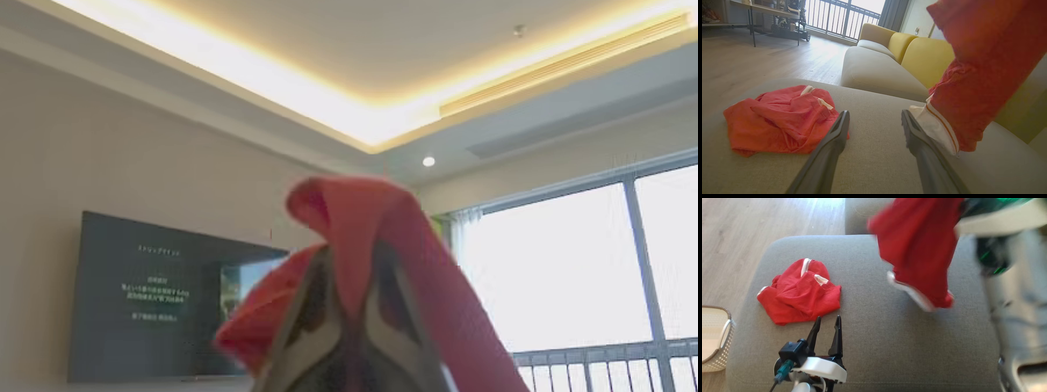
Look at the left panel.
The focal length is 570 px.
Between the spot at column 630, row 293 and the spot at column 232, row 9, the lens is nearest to the spot at column 232, row 9.
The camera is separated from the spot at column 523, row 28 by 3.18 metres.
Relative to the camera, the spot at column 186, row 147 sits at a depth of 3.16 metres.
